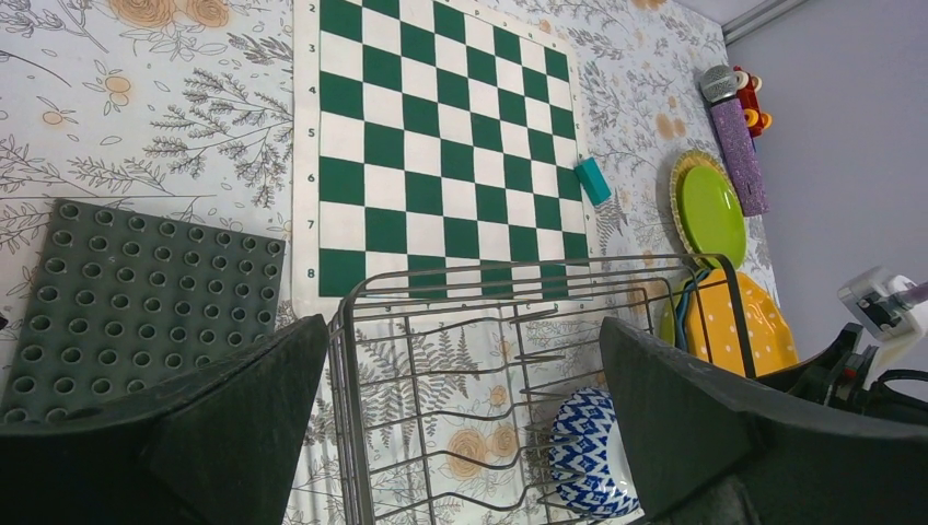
to reach the blue-and-white patterned bowl near (601, 494) do the jaws go right? True or false?
=> True.
I need to know whether the small teal block near (588, 172) is less than 20cm from the hand's fingertips. True or false?
=> False.
Is the blue-and-white patterned bowl near (601, 494) beyond where the jaws end up after a 4cm advance along their pointing direction? True or false?
=> False.
